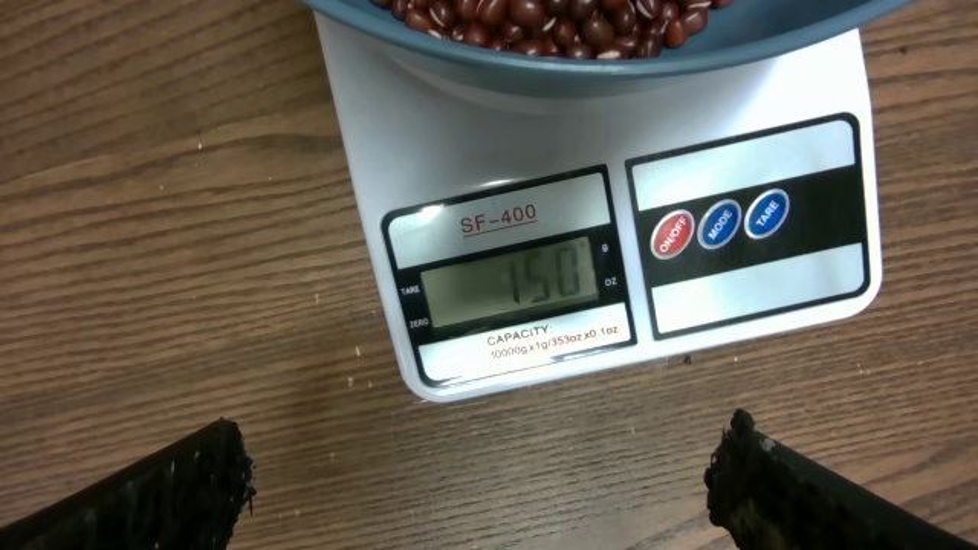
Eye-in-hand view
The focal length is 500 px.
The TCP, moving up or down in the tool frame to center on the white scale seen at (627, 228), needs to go 2 cm up.
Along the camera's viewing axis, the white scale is 15 cm out.
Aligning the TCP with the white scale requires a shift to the right.
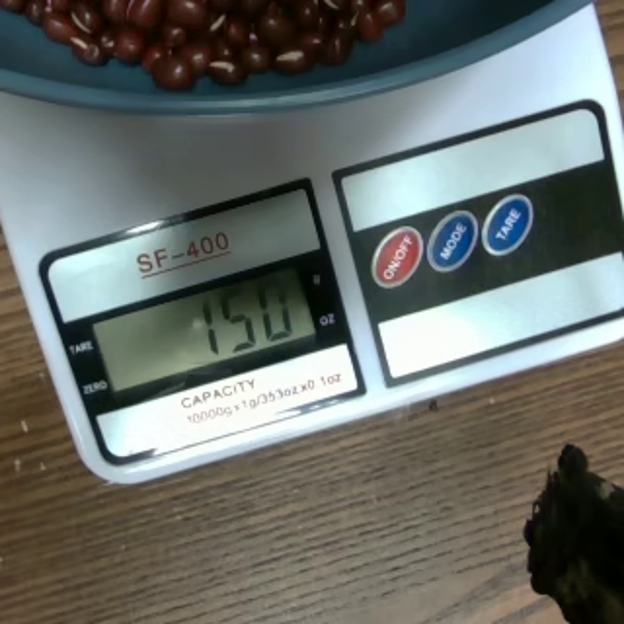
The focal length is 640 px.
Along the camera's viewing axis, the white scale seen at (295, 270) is 16 cm out.
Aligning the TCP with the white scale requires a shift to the right.
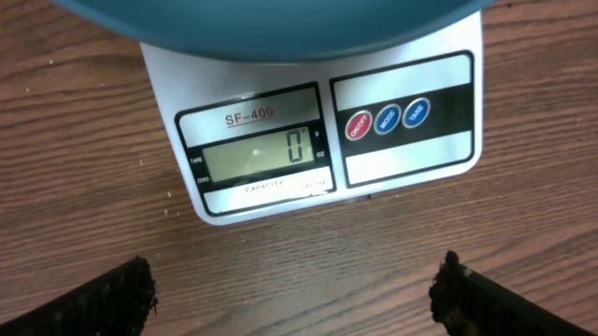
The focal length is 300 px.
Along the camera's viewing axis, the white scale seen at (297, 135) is 15 cm out.
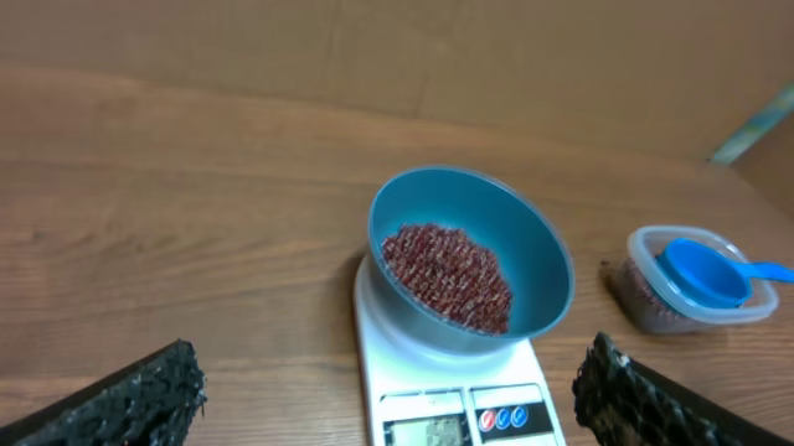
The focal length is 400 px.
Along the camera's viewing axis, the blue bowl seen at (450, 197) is 38 cm out.
